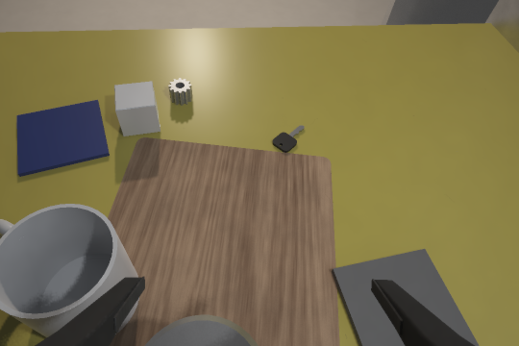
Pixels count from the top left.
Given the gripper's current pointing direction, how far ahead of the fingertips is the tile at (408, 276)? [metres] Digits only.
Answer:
0.180
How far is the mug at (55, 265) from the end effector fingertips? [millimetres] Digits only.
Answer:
242
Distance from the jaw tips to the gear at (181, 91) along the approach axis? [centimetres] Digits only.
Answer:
31.8
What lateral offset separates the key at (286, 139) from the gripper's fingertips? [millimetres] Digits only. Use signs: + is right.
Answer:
33
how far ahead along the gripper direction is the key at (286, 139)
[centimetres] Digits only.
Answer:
29.7
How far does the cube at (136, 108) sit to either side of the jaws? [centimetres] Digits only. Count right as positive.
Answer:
-13.2
